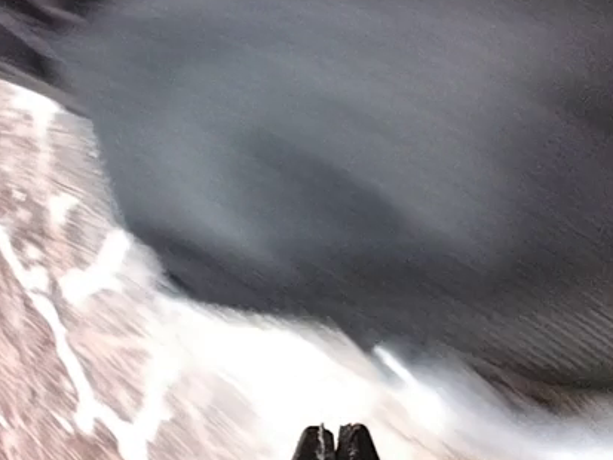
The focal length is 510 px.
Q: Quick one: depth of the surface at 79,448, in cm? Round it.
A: approx. 19 cm
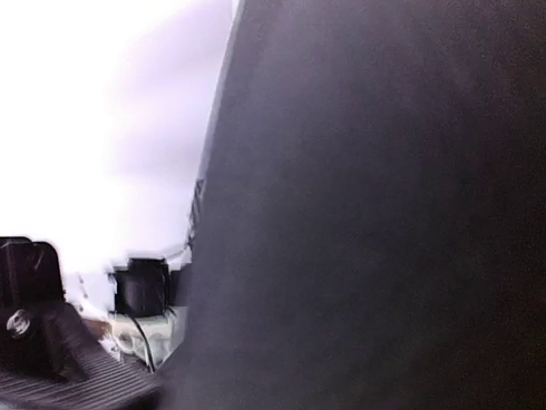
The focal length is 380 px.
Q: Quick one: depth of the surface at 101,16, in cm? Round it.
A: approx. 47 cm
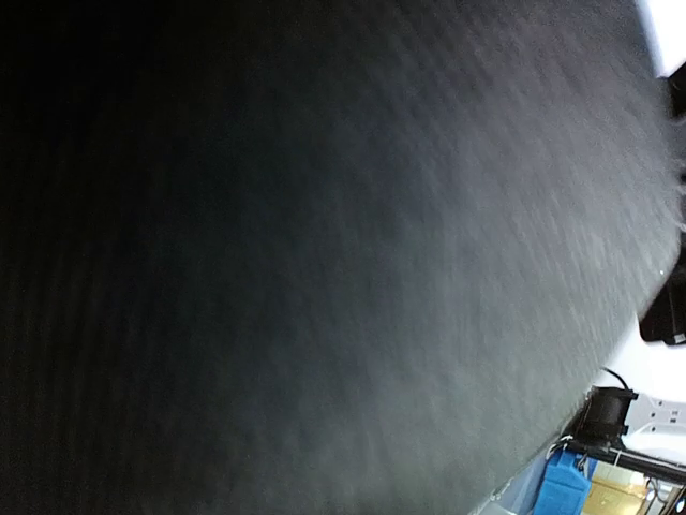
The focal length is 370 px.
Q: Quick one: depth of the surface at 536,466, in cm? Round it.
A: approx. 56 cm
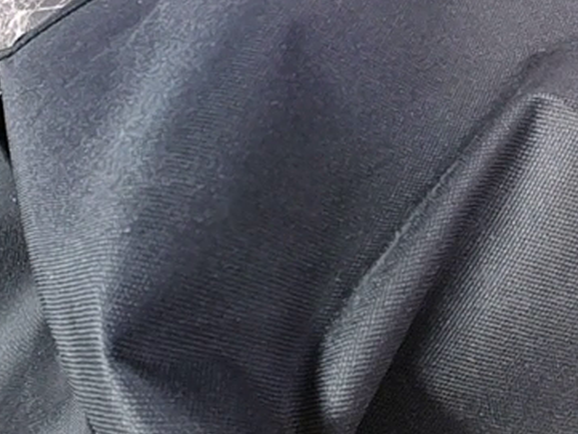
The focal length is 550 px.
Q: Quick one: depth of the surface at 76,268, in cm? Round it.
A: approx. 10 cm
